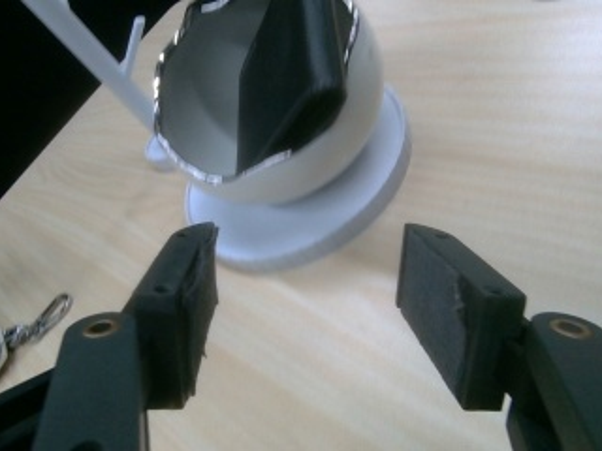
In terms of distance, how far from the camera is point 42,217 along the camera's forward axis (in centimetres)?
42.7

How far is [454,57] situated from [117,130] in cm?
36.5

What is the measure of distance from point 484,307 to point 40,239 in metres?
0.446

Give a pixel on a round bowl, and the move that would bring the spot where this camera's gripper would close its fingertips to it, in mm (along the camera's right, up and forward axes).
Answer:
(343, 141), offset (21, 49, 99)

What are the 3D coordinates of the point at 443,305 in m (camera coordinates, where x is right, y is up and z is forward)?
(0.029, -0.016, 0.086)

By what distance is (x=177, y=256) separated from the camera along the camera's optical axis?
83 mm

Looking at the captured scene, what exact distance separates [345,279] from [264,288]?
0.052 meters

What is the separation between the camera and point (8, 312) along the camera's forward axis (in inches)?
13.98

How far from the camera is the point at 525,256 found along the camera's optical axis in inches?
7.94

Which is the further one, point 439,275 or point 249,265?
point 249,265

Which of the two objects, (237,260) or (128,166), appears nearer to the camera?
(237,260)

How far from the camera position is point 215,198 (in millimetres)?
301

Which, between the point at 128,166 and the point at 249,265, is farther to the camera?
the point at 128,166

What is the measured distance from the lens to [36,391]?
6.1cm

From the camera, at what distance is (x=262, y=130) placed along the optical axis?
21.4cm

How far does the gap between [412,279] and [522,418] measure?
0.037 m

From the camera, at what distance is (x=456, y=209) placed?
0.230 meters

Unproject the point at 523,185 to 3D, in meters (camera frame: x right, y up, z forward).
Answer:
(0.116, 0.021, 0.222)
